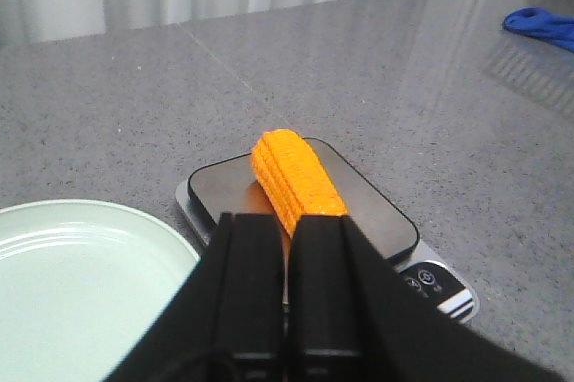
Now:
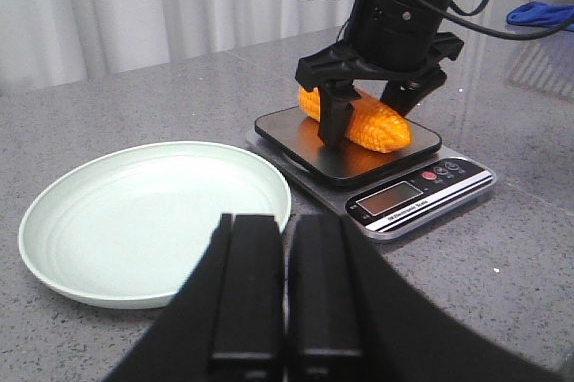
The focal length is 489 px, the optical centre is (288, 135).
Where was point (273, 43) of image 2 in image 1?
[237, 20]
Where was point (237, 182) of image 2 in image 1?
[153, 271]
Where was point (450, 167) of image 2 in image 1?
[424, 280]
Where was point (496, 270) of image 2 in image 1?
out of view
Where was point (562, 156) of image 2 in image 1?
[554, 262]
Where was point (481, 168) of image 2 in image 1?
[461, 284]
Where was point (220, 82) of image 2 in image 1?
[162, 77]
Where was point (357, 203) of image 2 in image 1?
hidden
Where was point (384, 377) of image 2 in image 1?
on the gripper
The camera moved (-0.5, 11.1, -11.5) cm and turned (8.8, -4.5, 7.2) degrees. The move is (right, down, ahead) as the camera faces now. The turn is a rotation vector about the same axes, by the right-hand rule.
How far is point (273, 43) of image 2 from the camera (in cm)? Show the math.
In image 1: (237, 20)
Lens distortion: small
Corrected for the turn = (237, 20) rotated by (-8.8, 4.5, -7.2) degrees = (267, 102)
Parallax in y = 102 - 43 = 59 px
Pixels from centre = 102 - 135 = -33 px
Depth = (focal length * move down - pixels from centre * move ahead) / parallax = (489 * 11.1 - (-33) * (-11.5)) / 59 = (5427.9 - 379.5) / 59 = 5048.4 / 59 = 85.6 cm
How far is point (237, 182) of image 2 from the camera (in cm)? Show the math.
In image 1: (153, 271)
Lens distortion: small
Corrected for the turn = (153, 271) rotated by (-8.8, 4.5, -7.2) degrees = (210, 367)
Parallax in y = 367 - 182 = 185 px
Pixels from centre = 367 - 135 = 232 px
Depth = (focal length * move down - pixels from centre * move ahead) / parallax = (489 * 11.1 - 232 * (-11.5)) / 185 = (5427.9 - (-2668)) / 185 = 8095.9 / 185 = 43.8 cm
